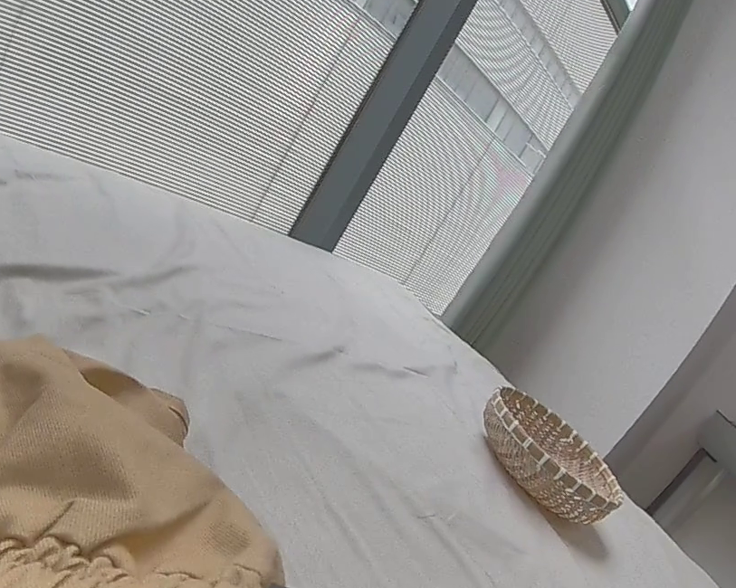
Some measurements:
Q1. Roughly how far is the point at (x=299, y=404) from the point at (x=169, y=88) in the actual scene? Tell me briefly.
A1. Looks like 1.03 metres.

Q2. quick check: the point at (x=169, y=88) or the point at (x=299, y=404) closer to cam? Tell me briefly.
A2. Going with the point at (x=299, y=404).

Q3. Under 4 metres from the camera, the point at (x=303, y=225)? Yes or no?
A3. Yes.

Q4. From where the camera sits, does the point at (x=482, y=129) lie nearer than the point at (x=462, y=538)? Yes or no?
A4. No.

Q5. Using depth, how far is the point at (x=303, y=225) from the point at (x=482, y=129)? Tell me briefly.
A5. Roughly 0.78 metres in a straight line.

